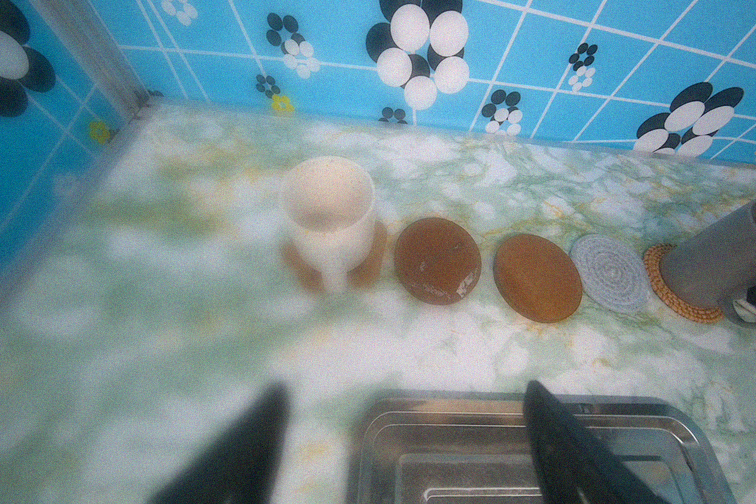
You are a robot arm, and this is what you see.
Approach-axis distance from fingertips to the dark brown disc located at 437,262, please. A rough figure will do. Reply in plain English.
The approach depth from the fingertips to the dark brown disc located at 437,262 is about 23 centimeters.

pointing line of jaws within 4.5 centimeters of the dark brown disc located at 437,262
nope

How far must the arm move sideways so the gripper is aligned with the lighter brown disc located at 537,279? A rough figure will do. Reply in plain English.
To be in line with the lighter brown disc located at 537,279, the fingertips should slide 17 centimeters to the right.

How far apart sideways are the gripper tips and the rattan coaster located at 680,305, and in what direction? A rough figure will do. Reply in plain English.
The left/right gap between the gripper fingers and the rattan coaster located at 680,305 measures 35 centimeters to the right.

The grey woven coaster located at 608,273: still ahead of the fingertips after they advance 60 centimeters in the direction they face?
nope

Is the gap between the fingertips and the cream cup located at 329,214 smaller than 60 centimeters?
yep

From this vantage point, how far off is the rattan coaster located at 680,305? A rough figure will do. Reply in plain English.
Measured from the camera, the rattan coaster located at 680,305 is 36 centimeters away.

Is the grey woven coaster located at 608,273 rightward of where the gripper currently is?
yep

